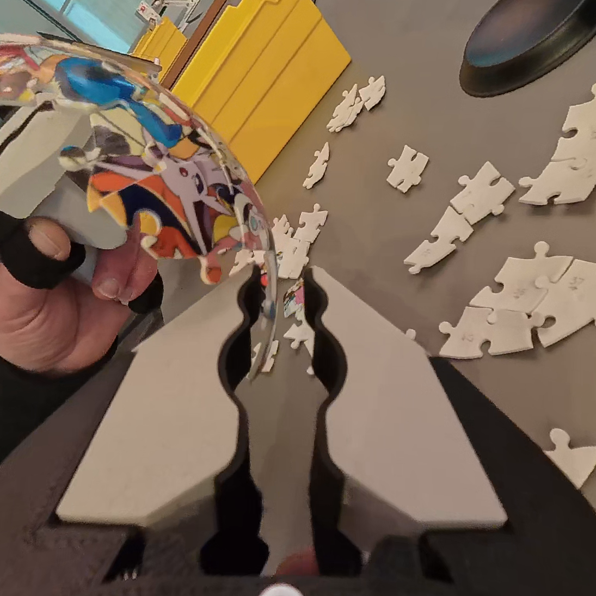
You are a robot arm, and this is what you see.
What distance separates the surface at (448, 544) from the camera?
6.1 cm
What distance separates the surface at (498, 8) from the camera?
28.4 cm
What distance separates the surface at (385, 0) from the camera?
46.7 cm
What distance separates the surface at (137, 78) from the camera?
11.7 cm
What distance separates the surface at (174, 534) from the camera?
6.3 cm
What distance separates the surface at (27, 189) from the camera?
16.9 cm
